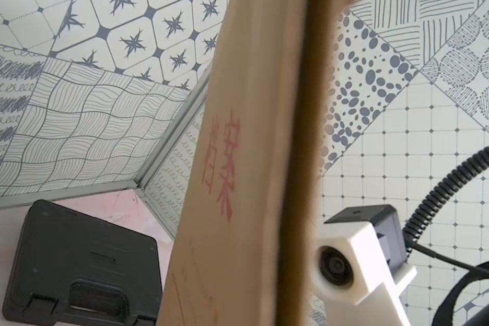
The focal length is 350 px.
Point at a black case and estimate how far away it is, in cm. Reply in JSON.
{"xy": [86, 272], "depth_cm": 54.4}
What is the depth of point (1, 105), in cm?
50.4
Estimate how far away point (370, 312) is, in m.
0.166
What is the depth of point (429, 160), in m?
0.663
